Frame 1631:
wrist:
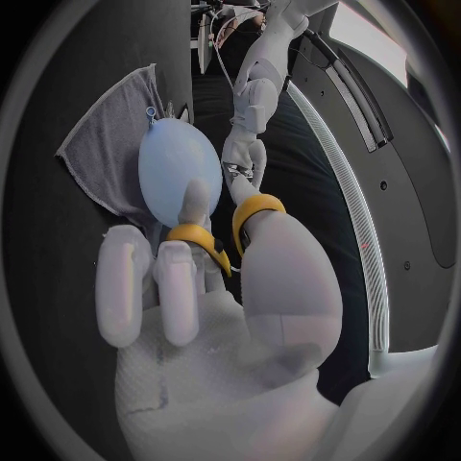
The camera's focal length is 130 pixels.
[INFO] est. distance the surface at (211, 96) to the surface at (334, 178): 6.1 ft
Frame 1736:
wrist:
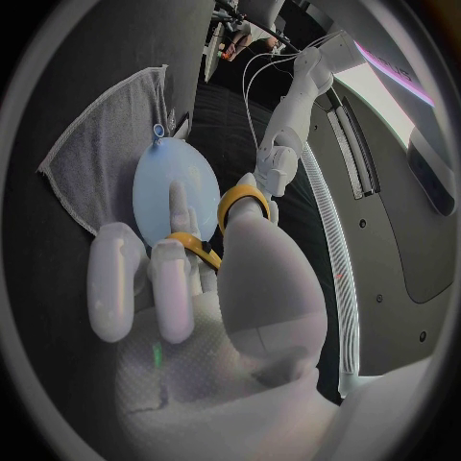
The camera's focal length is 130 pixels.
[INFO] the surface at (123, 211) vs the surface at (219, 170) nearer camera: the surface at (123, 211)
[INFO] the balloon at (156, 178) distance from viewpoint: 0.5 ft
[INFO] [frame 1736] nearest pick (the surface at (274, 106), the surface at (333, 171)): the surface at (333, 171)
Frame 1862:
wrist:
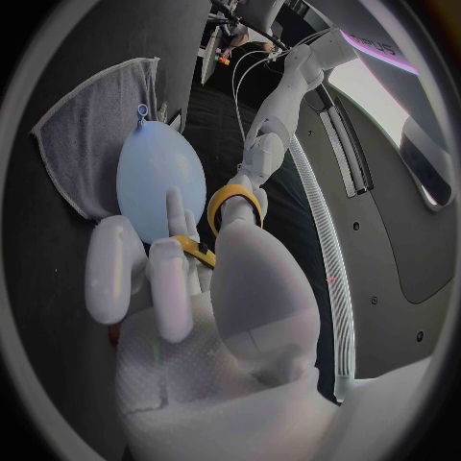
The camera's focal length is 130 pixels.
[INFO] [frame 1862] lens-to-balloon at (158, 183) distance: 0.5 ft
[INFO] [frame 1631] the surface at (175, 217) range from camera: 0.7 ft
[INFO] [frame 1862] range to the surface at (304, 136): 5.6 ft
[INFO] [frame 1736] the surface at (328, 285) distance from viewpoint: 3.6 ft
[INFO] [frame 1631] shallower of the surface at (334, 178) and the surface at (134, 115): the surface at (134, 115)
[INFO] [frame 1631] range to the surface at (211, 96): 4.7 ft
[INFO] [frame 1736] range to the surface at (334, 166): 4.0 ft
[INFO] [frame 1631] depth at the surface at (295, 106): 5.8 ft
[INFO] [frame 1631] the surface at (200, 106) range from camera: 4.3 ft
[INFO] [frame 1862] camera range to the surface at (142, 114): 0.4 ft
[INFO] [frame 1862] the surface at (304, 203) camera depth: 5.0 ft
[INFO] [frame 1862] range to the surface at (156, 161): 0.5 ft
